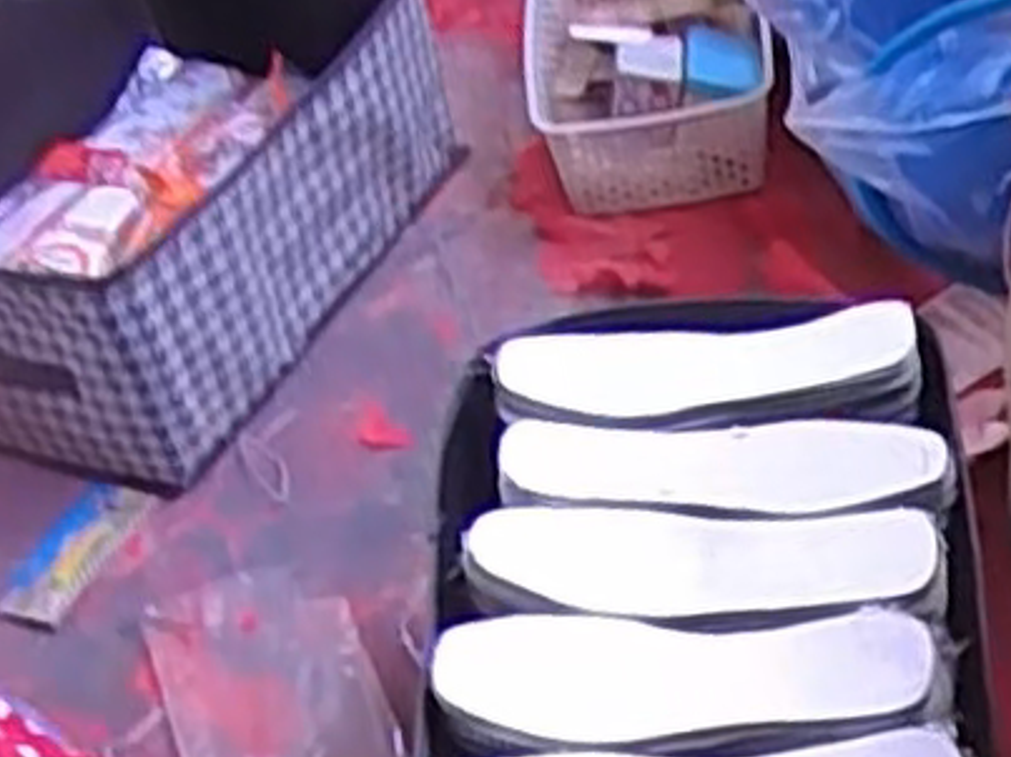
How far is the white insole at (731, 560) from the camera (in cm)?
80.0
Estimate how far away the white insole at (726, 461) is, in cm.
84.9
